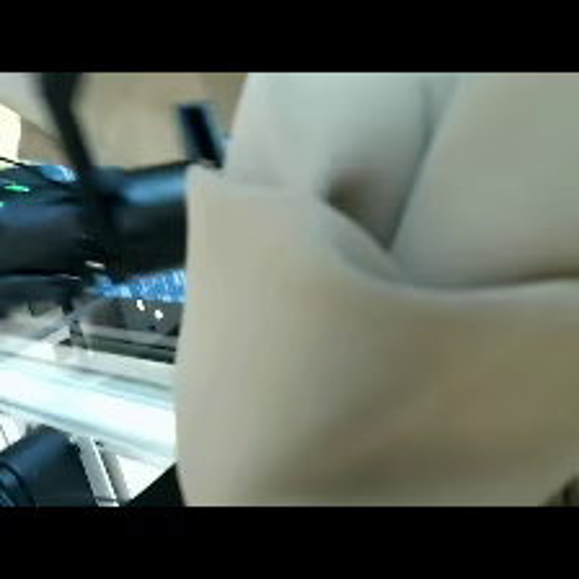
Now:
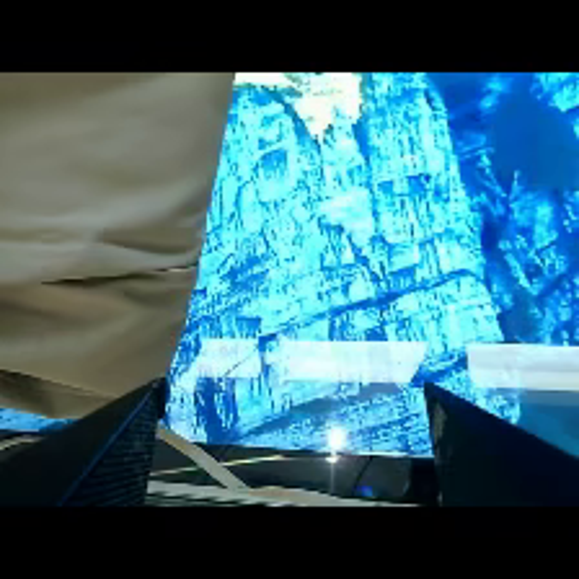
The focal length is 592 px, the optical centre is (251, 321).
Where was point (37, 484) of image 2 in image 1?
on the gripper
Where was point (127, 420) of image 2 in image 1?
on the gripper
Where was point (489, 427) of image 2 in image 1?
on the gripper
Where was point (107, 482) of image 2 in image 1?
on the gripper
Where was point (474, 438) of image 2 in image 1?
on the gripper
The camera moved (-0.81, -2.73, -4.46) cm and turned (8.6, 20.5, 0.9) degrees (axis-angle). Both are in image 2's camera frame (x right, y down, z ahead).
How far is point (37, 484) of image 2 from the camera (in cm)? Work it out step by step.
Match in image 1: it moves with the camera, so can't triangulate
Estimated depth: about 10.9 cm
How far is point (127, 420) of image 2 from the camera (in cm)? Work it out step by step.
Match in image 1: it moves with the camera, so can't triangulate
Estimated depth: about 14.4 cm
